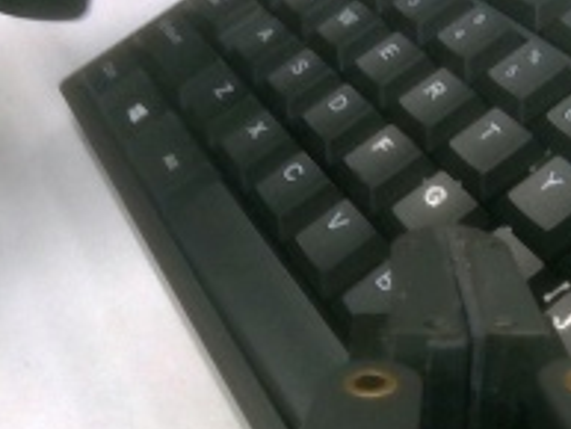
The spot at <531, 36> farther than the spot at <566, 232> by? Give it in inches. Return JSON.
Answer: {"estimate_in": 1.2}
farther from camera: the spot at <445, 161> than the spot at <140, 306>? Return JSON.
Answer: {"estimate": false}
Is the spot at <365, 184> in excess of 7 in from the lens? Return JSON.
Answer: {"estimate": false}
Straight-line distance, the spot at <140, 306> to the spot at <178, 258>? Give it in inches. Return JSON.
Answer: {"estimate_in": 0.9}
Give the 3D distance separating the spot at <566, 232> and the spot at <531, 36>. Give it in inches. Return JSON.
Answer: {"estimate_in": 2.1}
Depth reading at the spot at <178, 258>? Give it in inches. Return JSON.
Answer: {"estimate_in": 6.0}
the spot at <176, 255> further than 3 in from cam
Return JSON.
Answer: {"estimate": true}
